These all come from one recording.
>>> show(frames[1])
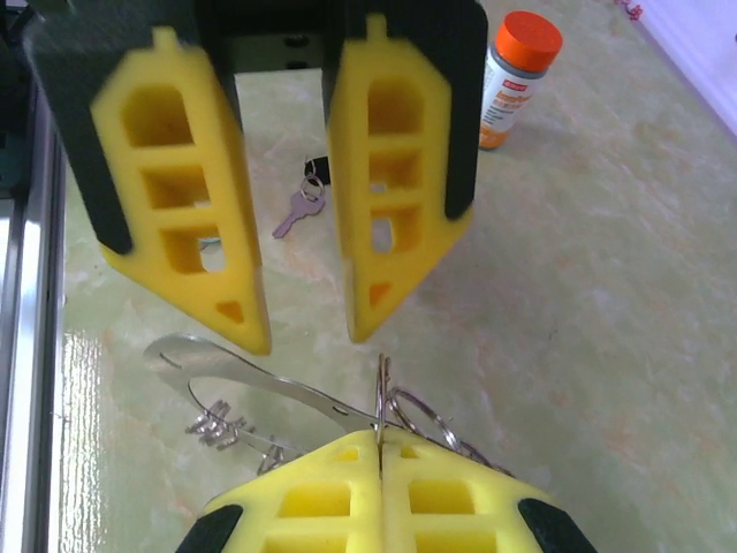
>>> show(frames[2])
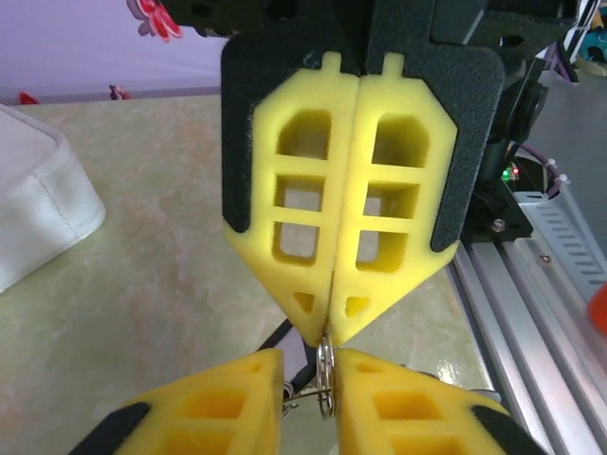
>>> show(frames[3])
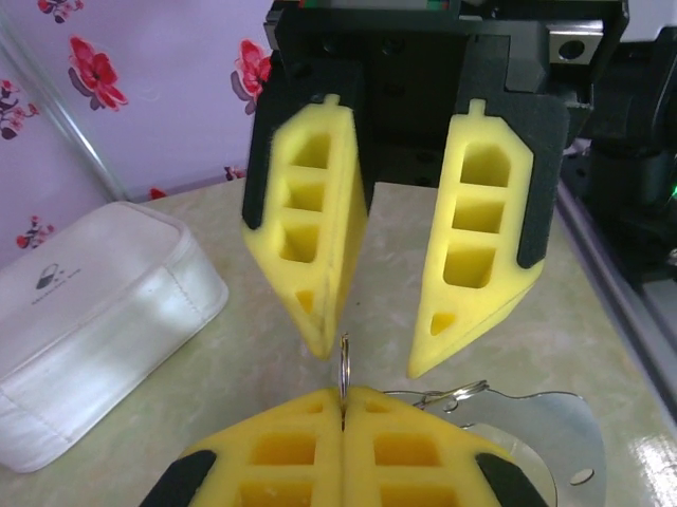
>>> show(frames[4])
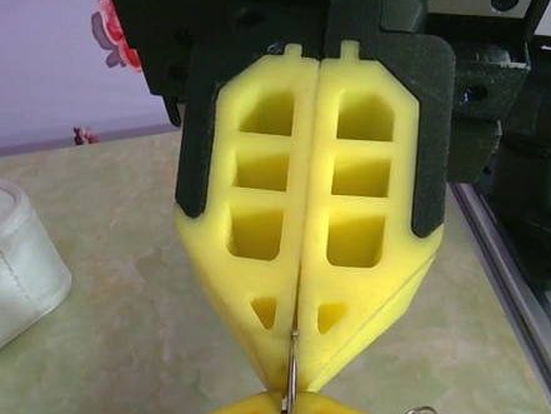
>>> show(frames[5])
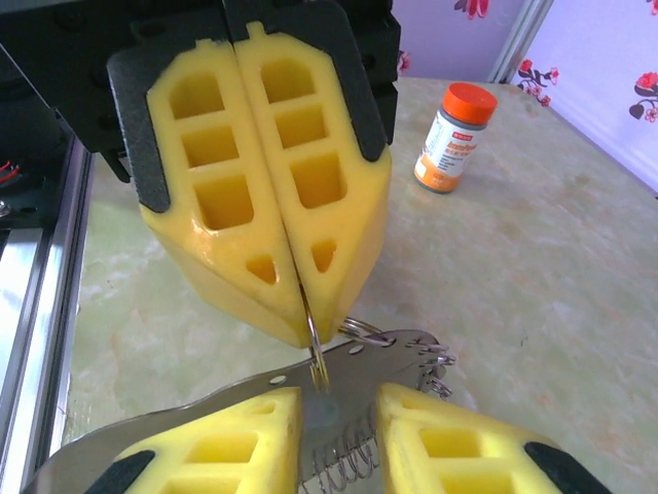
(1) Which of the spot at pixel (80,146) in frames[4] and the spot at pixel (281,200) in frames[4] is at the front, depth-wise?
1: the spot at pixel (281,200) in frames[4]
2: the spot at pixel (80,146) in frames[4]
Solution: 1
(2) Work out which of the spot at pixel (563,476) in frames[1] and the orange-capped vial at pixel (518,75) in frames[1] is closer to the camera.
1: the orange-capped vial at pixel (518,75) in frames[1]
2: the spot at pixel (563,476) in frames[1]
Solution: 2
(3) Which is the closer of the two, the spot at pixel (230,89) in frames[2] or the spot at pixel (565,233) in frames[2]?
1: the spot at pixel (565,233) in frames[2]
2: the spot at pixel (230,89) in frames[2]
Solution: 2
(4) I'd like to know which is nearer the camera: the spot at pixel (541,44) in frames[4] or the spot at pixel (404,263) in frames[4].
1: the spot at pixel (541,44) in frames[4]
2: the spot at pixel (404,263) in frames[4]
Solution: 2
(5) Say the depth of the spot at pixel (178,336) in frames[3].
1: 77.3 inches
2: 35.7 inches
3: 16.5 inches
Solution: 3
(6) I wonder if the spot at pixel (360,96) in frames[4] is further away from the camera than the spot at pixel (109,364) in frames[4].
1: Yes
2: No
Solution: 2
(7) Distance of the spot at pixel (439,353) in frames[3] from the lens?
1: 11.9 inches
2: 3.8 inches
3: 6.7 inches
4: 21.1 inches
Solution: 2
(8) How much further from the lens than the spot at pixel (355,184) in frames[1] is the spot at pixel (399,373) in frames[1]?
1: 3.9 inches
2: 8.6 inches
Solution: 2
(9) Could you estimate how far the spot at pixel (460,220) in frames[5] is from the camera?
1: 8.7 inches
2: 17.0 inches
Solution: 2
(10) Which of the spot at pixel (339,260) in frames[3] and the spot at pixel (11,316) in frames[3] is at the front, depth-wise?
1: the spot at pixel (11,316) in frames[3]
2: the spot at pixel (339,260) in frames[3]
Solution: 2
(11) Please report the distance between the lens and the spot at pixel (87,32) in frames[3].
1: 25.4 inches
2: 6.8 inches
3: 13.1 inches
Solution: 1
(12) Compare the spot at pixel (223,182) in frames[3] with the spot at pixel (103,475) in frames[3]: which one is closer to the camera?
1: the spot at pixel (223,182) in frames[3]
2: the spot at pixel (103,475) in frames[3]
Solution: 2
